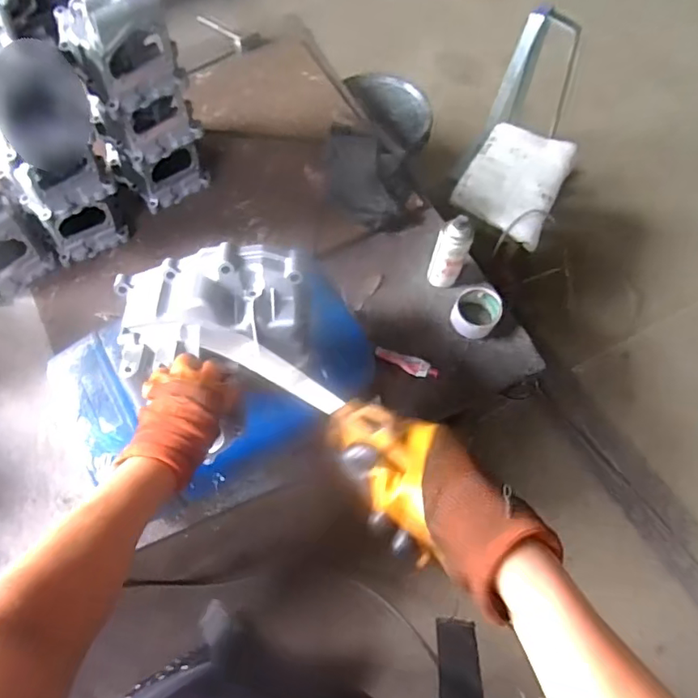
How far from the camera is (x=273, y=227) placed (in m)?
1.161

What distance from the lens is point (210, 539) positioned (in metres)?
1.233

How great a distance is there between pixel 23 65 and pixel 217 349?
0.590m

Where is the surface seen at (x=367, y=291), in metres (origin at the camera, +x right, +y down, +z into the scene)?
(0.028, -0.108, 1.107)

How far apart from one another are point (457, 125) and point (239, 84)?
1.127 meters

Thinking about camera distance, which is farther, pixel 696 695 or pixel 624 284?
pixel 624 284

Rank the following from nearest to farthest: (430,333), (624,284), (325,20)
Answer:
(430,333)
(624,284)
(325,20)

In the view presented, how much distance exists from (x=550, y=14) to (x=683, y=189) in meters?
0.754

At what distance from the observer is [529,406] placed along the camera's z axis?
1.521 meters

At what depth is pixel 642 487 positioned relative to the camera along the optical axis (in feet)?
4.604

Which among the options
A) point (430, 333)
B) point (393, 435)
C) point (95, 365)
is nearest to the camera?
point (393, 435)

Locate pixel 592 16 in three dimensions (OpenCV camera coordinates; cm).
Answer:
(75.6, -104.7, 203.7)

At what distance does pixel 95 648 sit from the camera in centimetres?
114.3

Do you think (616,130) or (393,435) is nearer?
(393,435)

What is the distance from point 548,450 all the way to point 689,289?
2.519ft

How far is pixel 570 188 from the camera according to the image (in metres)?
2.013

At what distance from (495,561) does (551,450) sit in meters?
1.279

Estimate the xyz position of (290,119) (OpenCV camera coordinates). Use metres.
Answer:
(-0.147, -0.516, 1.294)

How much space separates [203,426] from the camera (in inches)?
19.03

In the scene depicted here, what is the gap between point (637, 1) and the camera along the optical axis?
78.97 inches

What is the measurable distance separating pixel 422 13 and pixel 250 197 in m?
1.350

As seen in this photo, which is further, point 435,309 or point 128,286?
point 435,309

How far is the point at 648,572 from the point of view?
4.355ft
